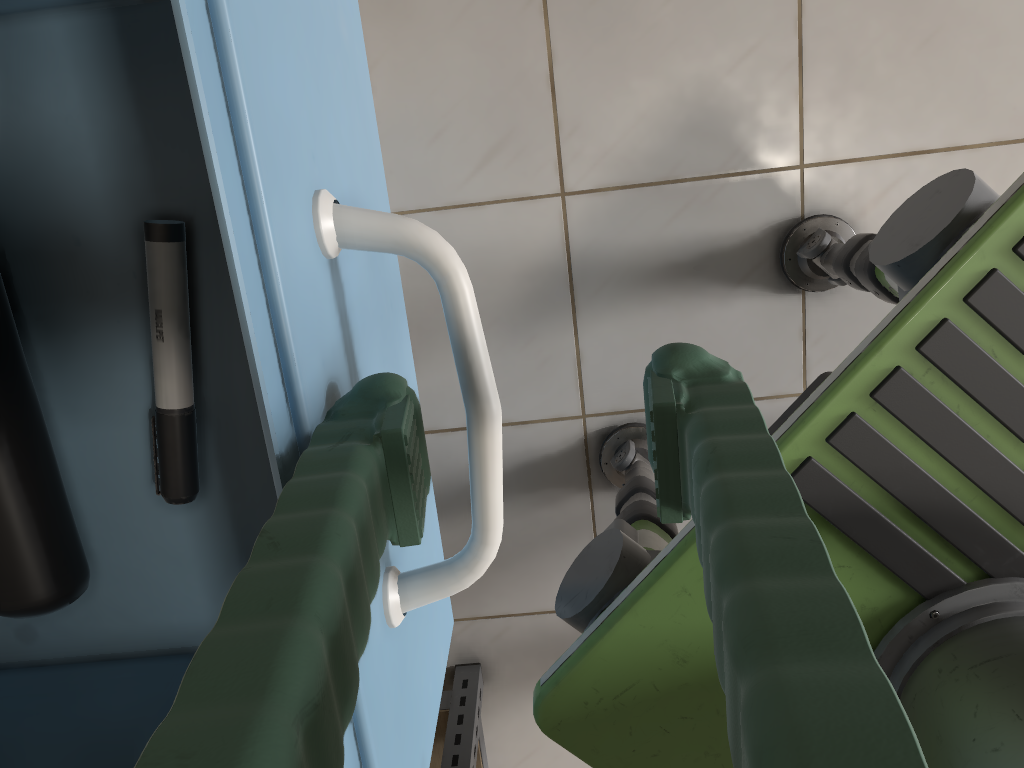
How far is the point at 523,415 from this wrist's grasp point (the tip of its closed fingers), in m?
0.864

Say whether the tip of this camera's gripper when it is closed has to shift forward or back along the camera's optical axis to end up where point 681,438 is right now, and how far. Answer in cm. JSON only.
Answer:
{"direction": "back", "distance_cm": 3.9}

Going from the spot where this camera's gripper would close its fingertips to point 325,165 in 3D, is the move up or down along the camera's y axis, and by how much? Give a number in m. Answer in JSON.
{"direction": "up", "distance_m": 0.082}

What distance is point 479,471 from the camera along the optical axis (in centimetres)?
25.7

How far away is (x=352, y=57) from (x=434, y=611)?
235 mm

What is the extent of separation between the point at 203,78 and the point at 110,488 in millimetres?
294

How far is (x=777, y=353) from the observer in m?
1.063

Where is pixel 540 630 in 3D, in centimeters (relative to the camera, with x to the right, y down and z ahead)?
(4.3, 36.9, 119.2)

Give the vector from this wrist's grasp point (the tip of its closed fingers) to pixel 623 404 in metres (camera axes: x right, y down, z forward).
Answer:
(0.146, 0.014, 0.855)

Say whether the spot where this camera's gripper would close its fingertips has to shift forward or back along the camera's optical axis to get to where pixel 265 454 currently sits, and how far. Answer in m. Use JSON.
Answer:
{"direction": "forward", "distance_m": 0.165}

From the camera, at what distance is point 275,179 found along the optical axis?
201 millimetres

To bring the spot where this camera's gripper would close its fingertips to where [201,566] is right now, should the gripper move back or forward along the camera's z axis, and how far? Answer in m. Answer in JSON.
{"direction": "forward", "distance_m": 0.184}

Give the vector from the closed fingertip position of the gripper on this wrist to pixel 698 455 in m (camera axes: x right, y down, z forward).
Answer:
(0.033, 0.002, -0.065)

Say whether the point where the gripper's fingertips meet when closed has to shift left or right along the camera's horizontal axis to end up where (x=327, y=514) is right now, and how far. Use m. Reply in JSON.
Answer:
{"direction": "left", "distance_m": 0.043}

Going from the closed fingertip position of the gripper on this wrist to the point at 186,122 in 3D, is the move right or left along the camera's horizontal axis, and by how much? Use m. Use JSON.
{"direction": "left", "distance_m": 0.151}

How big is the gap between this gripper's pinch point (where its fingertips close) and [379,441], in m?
0.053

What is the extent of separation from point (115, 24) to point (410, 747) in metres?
0.321

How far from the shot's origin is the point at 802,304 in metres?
1.044

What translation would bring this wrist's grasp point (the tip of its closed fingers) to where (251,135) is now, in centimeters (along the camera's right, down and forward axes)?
(-6.8, -7.3, -4.4)

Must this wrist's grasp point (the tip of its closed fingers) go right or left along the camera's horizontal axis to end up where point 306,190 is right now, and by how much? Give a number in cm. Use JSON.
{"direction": "left", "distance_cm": 6.5}
